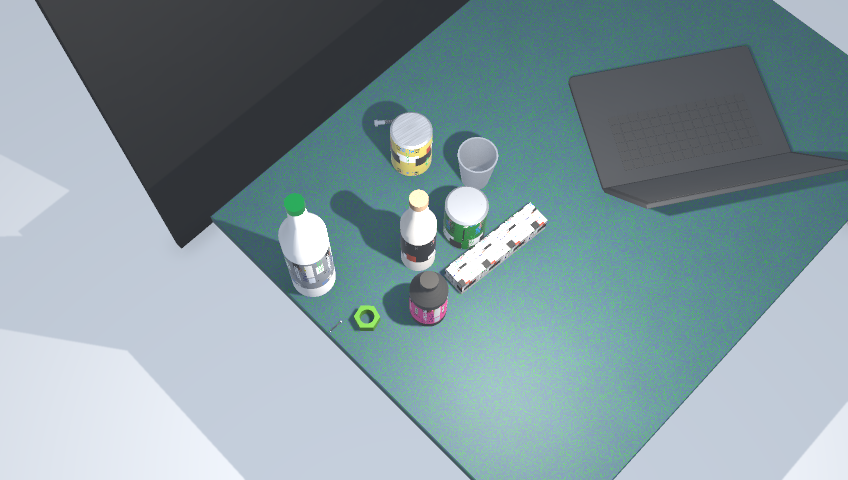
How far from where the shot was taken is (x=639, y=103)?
1.805m

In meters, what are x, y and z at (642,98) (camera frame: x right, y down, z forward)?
(0.410, -0.265, 1.809)

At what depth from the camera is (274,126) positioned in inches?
89.74

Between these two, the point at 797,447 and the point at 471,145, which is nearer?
the point at 471,145

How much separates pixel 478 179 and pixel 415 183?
0.125 meters

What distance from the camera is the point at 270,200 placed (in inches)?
68.19

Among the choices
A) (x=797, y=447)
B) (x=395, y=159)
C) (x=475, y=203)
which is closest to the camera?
(x=475, y=203)

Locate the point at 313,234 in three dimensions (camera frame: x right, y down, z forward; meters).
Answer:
(-0.168, -0.008, 1.472)

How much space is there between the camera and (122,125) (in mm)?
1829

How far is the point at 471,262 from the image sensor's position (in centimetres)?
164.8

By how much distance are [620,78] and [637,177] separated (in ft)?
0.688

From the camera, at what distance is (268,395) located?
221.6 centimetres

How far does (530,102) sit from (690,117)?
29.7 centimetres

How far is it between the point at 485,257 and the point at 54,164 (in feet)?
4.344

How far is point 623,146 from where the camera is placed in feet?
5.800

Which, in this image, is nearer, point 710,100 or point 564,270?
point 564,270

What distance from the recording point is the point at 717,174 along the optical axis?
65.63 inches

